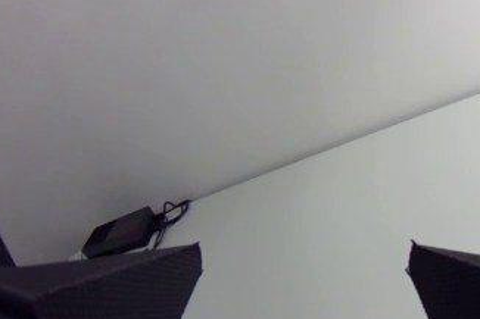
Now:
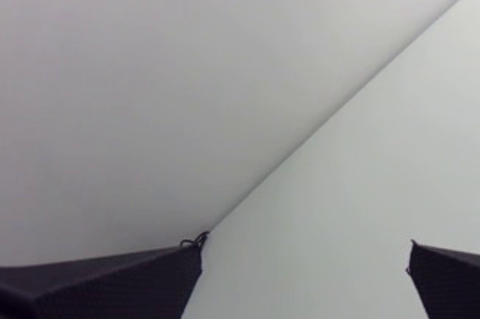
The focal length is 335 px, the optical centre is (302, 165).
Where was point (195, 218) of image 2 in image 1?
[182, 186]
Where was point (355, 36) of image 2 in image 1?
[389, 86]
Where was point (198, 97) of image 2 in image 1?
[230, 84]
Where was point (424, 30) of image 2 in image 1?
[447, 102]
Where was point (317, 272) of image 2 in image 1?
[302, 297]
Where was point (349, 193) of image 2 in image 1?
[342, 239]
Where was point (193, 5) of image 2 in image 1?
out of view
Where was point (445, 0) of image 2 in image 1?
[476, 84]
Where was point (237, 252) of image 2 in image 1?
[224, 240]
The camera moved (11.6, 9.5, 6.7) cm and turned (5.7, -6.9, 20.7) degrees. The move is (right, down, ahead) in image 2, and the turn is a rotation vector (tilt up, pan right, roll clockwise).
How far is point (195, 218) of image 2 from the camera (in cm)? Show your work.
Match in image 1: (182, 186)
Lens distortion: too large to triangulate
Depth ~ 83.5 cm
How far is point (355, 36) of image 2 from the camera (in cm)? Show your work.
Match in image 1: (389, 86)
Lens distortion: too large to triangulate
Depth ~ 71.5 cm
